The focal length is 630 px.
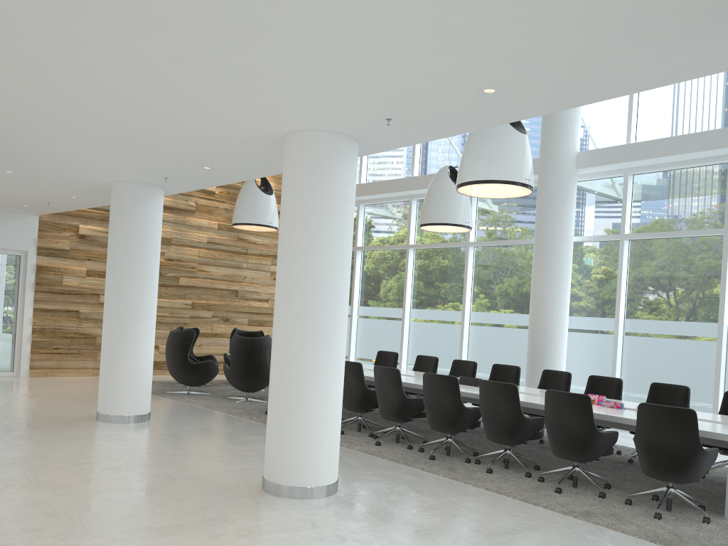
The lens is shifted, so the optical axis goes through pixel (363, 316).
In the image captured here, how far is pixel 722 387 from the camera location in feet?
30.6

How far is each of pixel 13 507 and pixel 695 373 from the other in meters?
9.19

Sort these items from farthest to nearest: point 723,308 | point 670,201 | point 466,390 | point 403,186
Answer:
point 403,186 > point 670,201 > point 723,308 > point 466,390

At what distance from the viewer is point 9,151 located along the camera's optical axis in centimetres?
683

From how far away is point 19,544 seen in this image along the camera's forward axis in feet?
12.9

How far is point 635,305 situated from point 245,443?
6.83 metres

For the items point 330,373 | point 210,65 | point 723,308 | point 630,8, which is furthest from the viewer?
point 723,308

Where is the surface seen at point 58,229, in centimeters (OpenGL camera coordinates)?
(-595, 169, -1229)

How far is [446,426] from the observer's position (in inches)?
278

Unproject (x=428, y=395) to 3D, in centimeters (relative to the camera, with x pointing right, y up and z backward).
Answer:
(73, -90, -720)

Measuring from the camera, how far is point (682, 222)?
9.93m

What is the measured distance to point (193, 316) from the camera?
14240mm

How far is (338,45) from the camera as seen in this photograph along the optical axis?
360 centimetres

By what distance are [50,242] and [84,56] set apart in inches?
362

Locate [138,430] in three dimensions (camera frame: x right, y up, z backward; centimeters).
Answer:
(-276, -139, -770)

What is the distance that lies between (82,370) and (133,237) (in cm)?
573

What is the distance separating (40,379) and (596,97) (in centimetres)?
1104

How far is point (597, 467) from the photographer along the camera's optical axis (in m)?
7.18

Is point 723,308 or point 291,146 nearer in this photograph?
point 291,146

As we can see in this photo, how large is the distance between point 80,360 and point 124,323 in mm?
5344

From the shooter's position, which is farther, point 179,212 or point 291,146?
point 179,212

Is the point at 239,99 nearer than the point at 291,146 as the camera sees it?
Yes

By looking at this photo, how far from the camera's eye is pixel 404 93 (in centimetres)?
430
